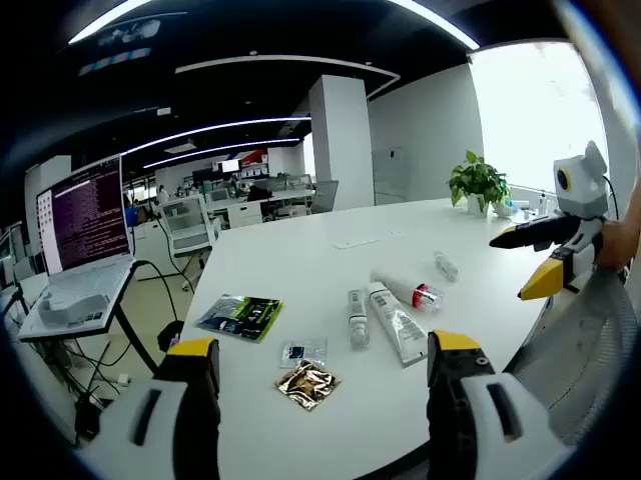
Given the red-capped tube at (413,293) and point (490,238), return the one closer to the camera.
the red-capped tube at (413,293)
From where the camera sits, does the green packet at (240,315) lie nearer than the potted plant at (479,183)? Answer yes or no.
yes
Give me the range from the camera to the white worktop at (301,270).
~22.2 inches
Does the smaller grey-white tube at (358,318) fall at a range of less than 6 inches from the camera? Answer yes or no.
no
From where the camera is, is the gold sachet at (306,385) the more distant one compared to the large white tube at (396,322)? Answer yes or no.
no
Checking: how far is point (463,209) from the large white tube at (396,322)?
~49.2 inches
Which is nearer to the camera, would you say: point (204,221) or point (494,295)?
point (494,295)
